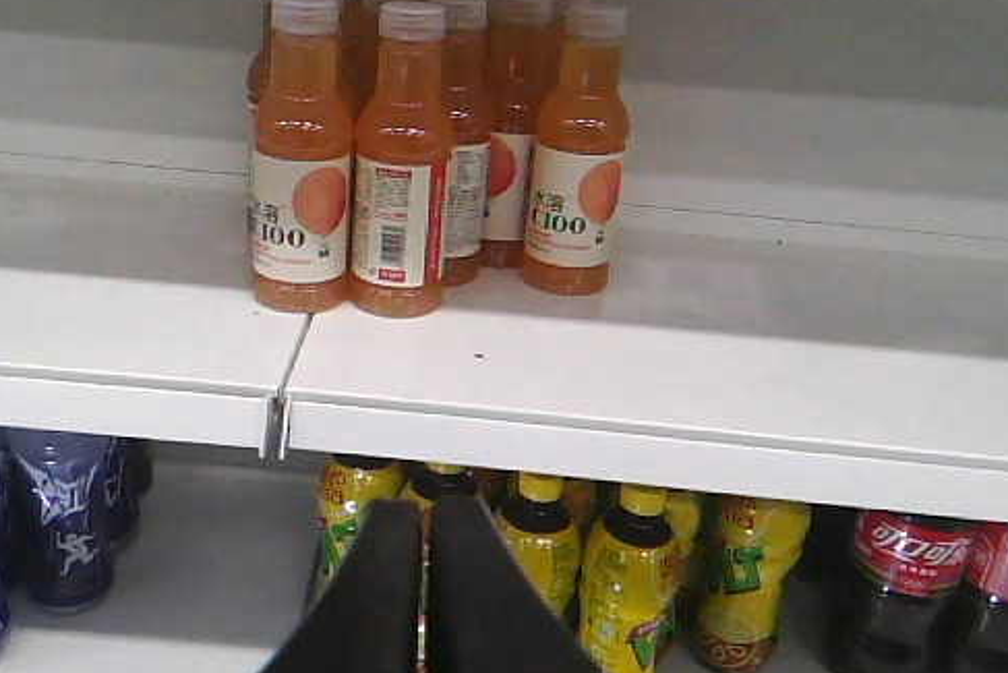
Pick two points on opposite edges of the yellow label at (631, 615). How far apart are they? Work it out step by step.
Real size ≈ 5.7 cm
Opposite edges: (583, 605), (666, 623)
Apparent size = √((666 - 583)² + (623 - 605)²) = 85 px
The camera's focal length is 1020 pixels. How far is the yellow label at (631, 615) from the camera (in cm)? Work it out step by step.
Depth = focal length · real size / apparent size = 1020 · 5.7 / 85 = 68.4 cm
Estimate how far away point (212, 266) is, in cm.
74.1
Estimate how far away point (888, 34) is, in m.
0.802
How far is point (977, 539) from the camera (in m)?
0.759
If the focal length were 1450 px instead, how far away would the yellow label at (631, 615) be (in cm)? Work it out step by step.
Depth = focal length · real size / apparent size = 1450 · 5.7 / 85 = 97.2 cm
